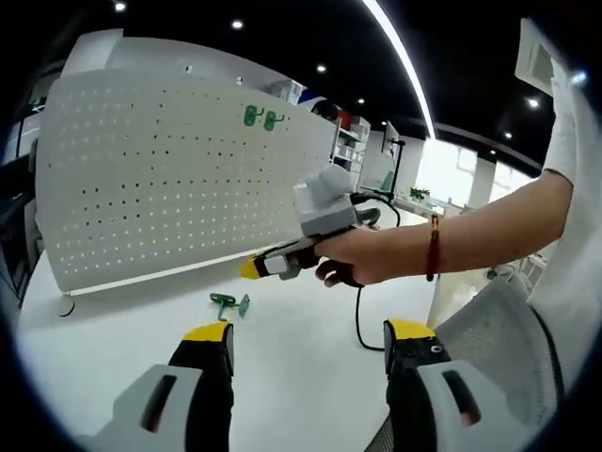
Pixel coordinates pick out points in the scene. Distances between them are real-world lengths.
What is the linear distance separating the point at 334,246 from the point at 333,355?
0.162 meters

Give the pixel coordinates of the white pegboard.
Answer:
[169, 179]

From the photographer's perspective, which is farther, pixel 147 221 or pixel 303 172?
pixel 303 172

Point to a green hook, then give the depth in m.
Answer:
(229, 304), 0.295 m

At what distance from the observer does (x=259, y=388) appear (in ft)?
0.570

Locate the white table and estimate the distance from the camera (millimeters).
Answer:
(282, 377), 196 millimeters

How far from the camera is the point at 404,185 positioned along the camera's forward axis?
4814mm

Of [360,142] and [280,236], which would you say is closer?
[280,236]

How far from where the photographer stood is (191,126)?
262 millimetres

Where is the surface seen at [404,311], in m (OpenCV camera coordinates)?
(0.209, 0.170, 0.359)

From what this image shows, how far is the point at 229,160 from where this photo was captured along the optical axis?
1.140ft

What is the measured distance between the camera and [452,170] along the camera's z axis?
4066mm

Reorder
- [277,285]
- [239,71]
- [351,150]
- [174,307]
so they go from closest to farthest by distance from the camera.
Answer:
[174,307] < [277,285] < [239,71] < [351,150]

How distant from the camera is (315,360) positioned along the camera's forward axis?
0.231 m

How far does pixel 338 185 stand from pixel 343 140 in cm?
446.8

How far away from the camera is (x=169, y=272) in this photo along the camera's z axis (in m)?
0.321

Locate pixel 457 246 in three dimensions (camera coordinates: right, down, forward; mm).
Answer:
(154, 16, 159)

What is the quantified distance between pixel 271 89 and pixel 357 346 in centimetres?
343.2

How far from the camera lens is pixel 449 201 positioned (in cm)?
424.0

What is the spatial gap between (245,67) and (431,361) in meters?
3.502
